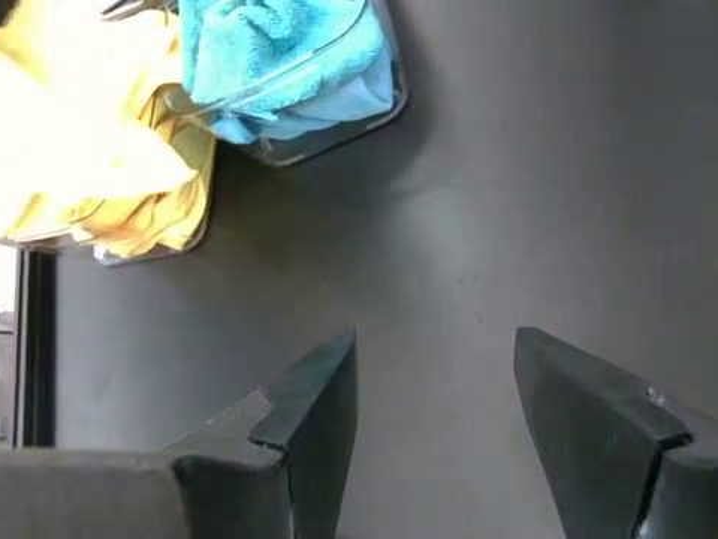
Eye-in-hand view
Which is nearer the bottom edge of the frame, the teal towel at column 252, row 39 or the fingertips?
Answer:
the fingertips
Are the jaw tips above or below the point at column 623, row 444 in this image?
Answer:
above
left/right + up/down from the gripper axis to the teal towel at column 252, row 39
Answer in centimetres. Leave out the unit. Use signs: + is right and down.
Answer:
(-10.4, -9.2)
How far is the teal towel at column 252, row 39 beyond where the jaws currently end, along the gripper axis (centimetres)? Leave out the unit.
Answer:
25.1
